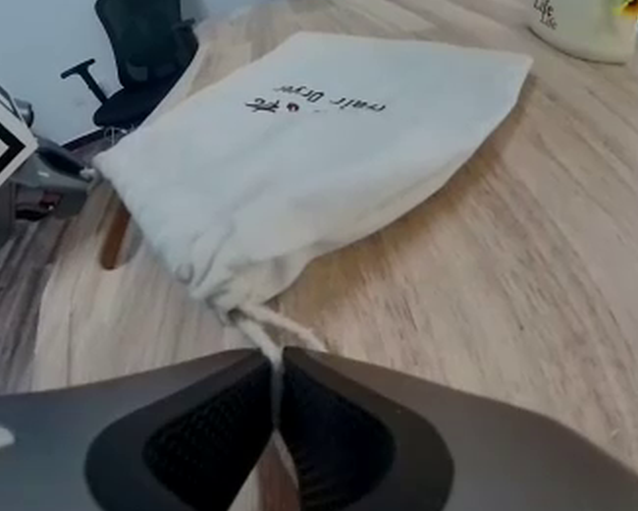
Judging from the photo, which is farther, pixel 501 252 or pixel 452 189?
pixel 452 189

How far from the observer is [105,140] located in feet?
5.623

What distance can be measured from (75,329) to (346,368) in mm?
144

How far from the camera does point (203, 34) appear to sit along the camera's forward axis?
0.455 m

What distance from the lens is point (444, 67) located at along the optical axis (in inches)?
7.42

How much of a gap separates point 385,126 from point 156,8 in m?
1.715

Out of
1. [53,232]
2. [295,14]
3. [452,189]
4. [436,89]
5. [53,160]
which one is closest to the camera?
[452,189]

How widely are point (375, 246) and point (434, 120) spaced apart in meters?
0.085

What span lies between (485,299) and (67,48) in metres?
2.323

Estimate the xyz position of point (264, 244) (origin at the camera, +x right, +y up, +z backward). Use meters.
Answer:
(-0.024, 0.005, -0.131)

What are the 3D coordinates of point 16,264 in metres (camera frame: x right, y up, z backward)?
(-1.691, -0.133, -1.190)

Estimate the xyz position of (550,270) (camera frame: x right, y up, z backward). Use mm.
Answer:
(100, -10, -114)

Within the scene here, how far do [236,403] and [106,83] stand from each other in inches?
88.10

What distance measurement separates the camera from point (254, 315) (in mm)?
128

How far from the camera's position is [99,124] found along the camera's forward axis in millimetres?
977

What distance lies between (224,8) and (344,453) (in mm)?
1976

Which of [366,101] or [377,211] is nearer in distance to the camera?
[377,211]

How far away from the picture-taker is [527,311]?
0.108 m

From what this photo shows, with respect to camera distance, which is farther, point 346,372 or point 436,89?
point 436,89

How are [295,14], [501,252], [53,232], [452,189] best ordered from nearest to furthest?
1. [501,252]
2. [452,189]
3. [295,14]
4. [53,232]

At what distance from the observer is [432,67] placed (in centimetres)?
19.1

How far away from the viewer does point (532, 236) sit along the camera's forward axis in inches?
4.87

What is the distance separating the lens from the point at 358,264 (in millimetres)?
133
